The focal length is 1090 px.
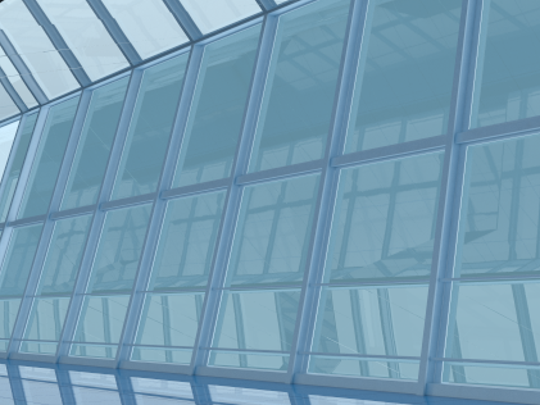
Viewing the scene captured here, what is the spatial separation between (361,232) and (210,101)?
7.82 metres

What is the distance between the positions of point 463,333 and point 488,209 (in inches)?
210

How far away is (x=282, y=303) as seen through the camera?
4152 cm

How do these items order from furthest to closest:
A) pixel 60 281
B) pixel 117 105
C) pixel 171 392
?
pixel 117 105, pixel 60 281, pixel 171 392

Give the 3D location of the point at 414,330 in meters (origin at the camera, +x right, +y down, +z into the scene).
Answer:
(5.50, 4.58, 45.72)

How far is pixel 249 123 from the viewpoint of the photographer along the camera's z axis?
1442 cm

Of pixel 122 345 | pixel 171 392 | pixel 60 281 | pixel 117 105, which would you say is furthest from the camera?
pixel 117 105

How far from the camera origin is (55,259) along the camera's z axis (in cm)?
3846

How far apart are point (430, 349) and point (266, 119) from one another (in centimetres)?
3319

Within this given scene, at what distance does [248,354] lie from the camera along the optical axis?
132ft

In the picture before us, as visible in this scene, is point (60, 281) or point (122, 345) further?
point (60, 281)

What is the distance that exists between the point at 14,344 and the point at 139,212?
20556mm

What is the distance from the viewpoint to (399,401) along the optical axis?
973cm

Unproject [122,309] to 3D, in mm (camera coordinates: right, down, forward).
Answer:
(-4885, 3359, 37819)

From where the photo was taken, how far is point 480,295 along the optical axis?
4807cm

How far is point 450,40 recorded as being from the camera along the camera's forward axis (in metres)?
49.8

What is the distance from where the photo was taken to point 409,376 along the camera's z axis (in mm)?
45381

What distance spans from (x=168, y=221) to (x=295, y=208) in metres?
5.64

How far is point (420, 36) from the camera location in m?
49.0

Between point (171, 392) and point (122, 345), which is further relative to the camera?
point (122, 345)

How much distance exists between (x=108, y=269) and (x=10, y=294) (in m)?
3.53

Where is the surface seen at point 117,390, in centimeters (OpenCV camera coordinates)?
(-150, 175, 1141)
